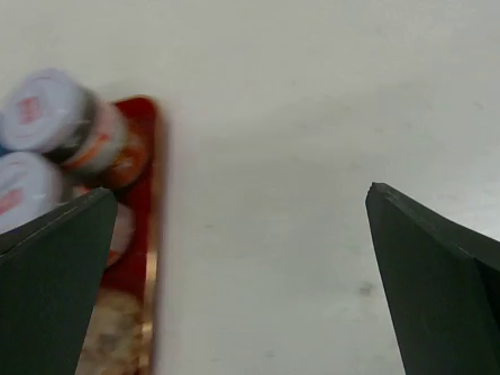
Checking alignment with the red tray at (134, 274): does the arm go left or right? Tell me briefly.
Answer: Going by the photo, left.
How far in front of the tool tip does the red tray sit along the approach axis, ignoring sideways offset? Tell me briefly.
Answer: About 5 cm, forward only.
